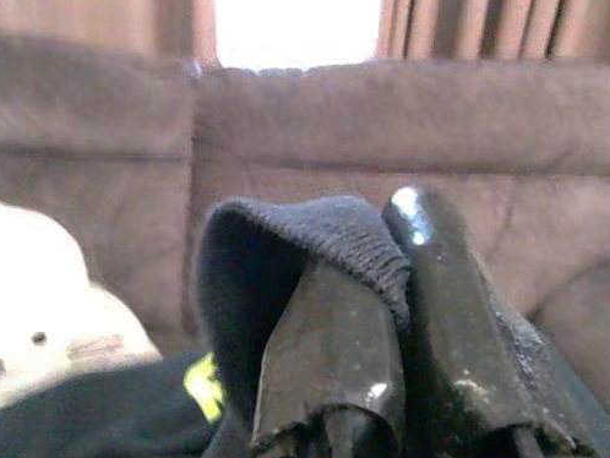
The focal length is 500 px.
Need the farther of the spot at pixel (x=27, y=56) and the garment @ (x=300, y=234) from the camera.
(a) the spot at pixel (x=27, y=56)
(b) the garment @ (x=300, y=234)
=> (a)
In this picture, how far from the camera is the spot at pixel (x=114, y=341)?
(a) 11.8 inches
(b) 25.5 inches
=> (b)
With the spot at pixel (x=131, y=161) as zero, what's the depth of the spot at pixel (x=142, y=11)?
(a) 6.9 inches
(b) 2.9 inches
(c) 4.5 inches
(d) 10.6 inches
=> (a)
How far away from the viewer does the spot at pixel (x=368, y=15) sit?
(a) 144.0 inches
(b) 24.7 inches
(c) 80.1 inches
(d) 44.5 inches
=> (d)
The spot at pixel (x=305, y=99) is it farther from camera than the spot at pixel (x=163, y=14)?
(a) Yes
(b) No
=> (b)
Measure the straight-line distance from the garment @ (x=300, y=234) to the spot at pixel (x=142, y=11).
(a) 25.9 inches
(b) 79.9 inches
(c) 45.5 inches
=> (c)
